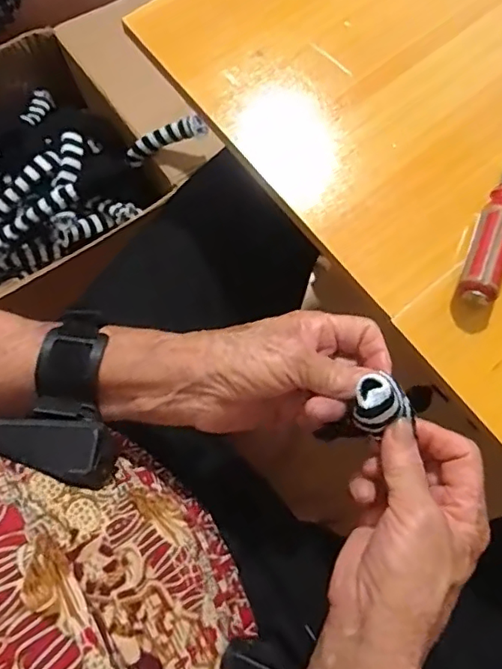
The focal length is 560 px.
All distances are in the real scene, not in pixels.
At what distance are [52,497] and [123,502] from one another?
0.038 m

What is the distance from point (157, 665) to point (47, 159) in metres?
0.548

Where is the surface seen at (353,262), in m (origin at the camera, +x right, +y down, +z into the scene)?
(0.069, -0.049, 0.373)

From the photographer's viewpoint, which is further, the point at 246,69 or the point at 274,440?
the point at 274,440

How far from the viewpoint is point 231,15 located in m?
0.412

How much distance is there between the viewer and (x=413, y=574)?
0.275 metres

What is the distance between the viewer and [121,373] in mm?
323

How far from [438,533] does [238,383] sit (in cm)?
12.7

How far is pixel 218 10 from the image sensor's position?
41.2cm

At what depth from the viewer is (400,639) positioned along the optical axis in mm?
270

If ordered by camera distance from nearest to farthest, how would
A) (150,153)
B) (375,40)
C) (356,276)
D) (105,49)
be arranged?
(356,276) < (375,40) < (150,153) < (105,49)

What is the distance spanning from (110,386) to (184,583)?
114mm

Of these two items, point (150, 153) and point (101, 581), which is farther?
point (150, 153)

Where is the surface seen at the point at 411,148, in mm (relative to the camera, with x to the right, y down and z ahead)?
(114, -132, 388)

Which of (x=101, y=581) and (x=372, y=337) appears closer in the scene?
(x=101, y=581)

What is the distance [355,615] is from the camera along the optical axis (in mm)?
286

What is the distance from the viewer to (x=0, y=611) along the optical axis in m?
0.224

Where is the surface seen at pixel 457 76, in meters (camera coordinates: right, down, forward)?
(0.154, -0.192, 0.404)

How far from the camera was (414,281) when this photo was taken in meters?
0.365

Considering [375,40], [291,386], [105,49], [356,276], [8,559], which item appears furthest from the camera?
[105,49]

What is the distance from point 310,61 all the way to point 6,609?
1.259ft

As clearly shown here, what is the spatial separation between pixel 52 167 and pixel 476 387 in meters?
0.522

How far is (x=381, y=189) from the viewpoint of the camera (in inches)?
15.01
